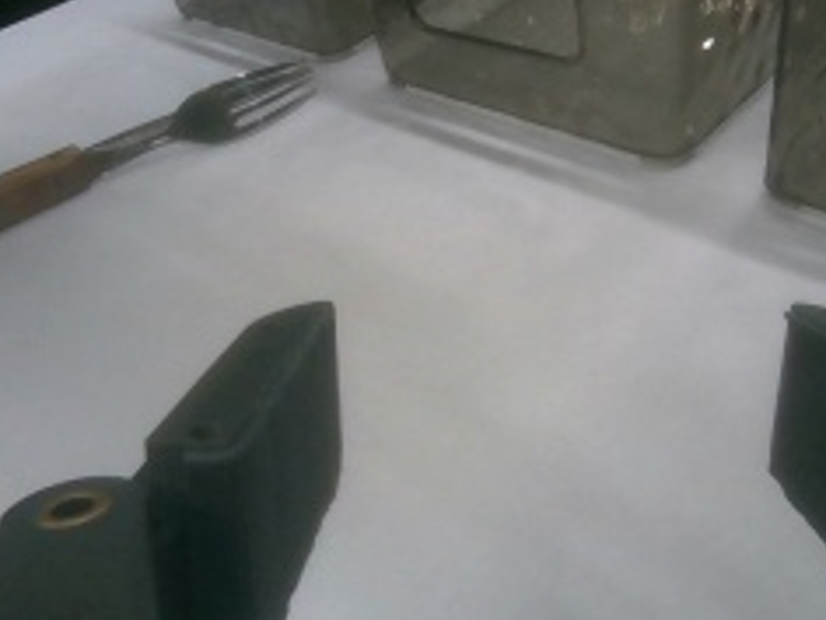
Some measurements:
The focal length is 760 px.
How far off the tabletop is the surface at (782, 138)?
Approx. 1.0 in.
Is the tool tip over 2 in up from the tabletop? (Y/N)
Y.
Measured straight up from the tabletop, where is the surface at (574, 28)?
Approx. 1.8 in.
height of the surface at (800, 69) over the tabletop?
Approx. 1.9 in.
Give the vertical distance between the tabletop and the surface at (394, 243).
Approx. 0.0 in.
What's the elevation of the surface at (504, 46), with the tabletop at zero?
Approx. 1.3 in.
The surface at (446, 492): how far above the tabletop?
Approx. 0.0 in.
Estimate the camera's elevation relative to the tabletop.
Approx. 6.0 in.
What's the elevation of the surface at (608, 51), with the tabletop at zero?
Approx. 1.6 in.
